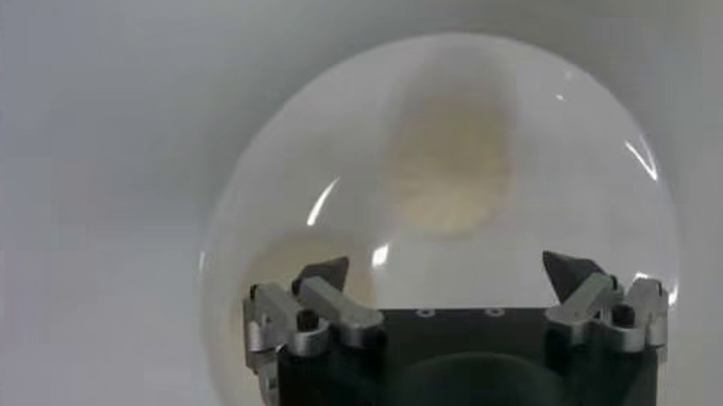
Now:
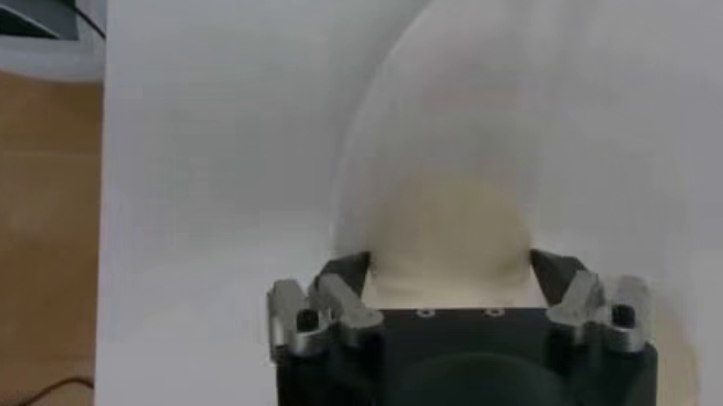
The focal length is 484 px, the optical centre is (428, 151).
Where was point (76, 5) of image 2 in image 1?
out of view
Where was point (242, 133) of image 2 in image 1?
[122, 202]
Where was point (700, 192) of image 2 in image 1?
[523, 249]
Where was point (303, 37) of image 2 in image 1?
[179, 119]
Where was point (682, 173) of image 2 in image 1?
[509, 234]
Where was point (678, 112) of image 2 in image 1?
[506, 184]
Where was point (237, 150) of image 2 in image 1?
[118, 217]
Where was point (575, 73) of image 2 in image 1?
[418, 152]
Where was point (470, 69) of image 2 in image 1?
[326, 150]
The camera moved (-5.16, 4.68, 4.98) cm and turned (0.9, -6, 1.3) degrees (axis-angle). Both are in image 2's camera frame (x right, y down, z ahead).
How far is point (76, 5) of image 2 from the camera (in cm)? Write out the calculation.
In image 1: out of view, so can't triangulate
Depth by eye ≈ 68.5 cm
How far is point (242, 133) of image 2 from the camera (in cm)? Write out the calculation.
In image 1: (122, 202)
Lens distortion: small
Corrected for the turn = (122, 202) rotated by (-0.9, 6, -1.3) degrees = (190, 213)
Disparity in y = 213 - 133 = 80 px
Pixels from centre = 213 - 151 = 62 px
Depth = (focal length · move down - pixels from centre · move ahead) / disparity = (484 · 4.68 - 62 · 4.98) / 80 = (2265.12 - 308.76) / 80 = 1956.36 / 80 = 24.5 cm
